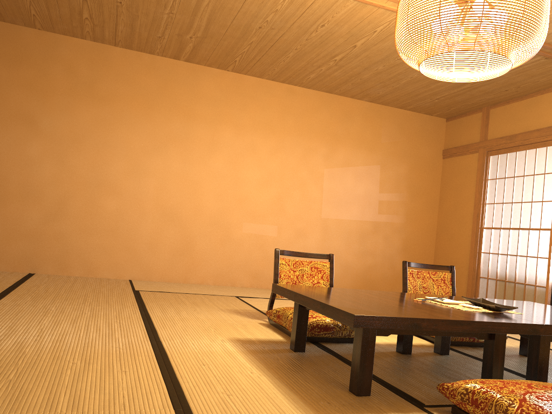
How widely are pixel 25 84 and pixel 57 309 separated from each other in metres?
2.83

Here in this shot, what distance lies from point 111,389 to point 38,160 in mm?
3833

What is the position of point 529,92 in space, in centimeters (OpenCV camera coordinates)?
(279, -136, 525)

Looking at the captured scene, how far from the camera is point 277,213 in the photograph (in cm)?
578

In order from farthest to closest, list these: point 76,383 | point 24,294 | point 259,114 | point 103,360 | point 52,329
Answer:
point 259,114 → point 24,294 → point 52,329 → point 103,360 → point 76,383

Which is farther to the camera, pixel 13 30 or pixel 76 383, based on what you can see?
pixel 13 30

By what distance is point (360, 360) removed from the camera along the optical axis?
2008mm

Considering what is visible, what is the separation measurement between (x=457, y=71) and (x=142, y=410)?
268 cm

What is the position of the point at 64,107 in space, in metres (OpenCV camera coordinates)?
(-2.22, -1.15, 5.01)

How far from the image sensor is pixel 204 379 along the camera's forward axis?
2021 mm

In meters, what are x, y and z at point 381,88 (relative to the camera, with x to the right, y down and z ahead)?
(1.25, -1.51, 5.62)

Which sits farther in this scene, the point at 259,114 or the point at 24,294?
the point at 259,114

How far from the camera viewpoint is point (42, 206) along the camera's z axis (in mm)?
4929

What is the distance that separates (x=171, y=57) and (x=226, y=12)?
1.45 metres

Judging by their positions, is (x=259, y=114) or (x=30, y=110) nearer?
(x=30, y=110)

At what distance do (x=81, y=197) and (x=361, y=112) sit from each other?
354cm

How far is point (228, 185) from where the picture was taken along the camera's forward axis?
559 cm

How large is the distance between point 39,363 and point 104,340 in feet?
1.68

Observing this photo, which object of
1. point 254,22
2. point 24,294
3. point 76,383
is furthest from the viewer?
point 254,22

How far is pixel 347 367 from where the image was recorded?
8.05 ft

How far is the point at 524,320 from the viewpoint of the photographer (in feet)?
7.48

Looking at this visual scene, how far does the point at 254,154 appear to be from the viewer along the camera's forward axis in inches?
224

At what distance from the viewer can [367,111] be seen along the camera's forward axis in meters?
6.20
